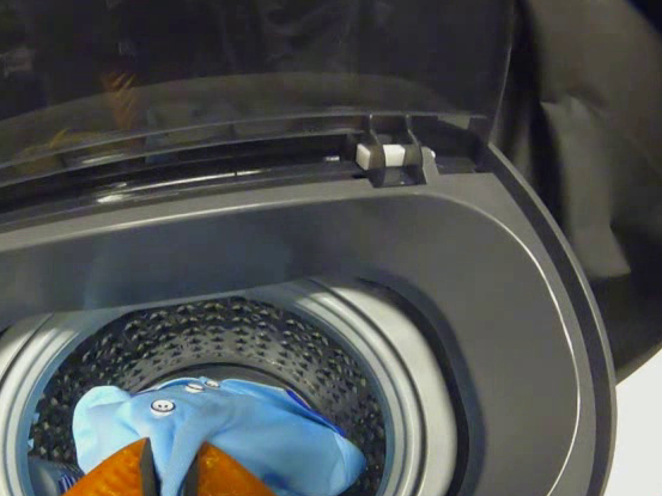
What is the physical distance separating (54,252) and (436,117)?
0.18m

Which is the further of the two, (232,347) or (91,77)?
(232,347)

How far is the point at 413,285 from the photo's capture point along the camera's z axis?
19.8 cm

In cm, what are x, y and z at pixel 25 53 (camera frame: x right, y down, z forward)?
(-10.5, -9.6, 10.1)

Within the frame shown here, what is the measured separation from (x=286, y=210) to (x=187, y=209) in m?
0.04

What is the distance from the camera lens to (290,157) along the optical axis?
17.4 centimetres

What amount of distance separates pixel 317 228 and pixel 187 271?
0.196ft

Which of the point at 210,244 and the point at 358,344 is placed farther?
the point at 358,344

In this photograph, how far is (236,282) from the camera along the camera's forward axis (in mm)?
175

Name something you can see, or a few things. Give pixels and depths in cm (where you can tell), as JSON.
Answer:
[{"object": "blue garment", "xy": [265, 428]}, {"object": "lid", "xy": [145, 22], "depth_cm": 11.4}]

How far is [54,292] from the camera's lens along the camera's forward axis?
5.65 inches

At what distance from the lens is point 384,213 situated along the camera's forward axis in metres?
0.17

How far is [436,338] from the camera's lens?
198 mm

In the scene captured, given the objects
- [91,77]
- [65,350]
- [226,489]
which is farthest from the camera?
[65,350]

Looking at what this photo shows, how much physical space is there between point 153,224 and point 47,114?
0.243 feet

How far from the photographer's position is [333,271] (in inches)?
7.34

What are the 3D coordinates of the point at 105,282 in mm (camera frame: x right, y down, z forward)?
(-97, 17, 150)

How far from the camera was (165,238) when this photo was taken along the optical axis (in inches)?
5.52
